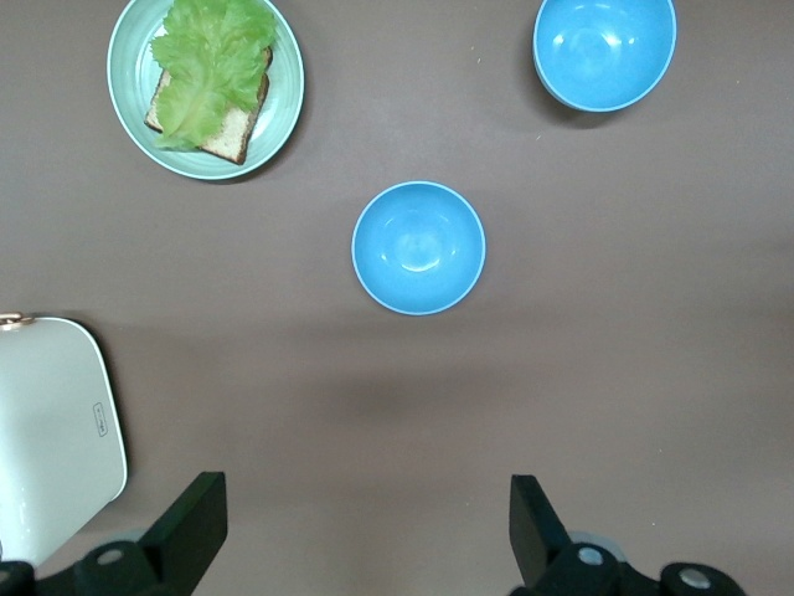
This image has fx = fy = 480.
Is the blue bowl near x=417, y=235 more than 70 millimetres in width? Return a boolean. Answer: True
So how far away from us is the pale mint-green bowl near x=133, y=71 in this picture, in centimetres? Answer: Roughly 50 centimetres.
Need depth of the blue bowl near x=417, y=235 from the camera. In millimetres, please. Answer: Roughly 522 millimetres.
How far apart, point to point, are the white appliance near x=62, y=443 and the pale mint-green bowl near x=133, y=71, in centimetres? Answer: Roughly 39 centimetres.
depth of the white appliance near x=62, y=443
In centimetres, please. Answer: Roughly 47 centimetres.
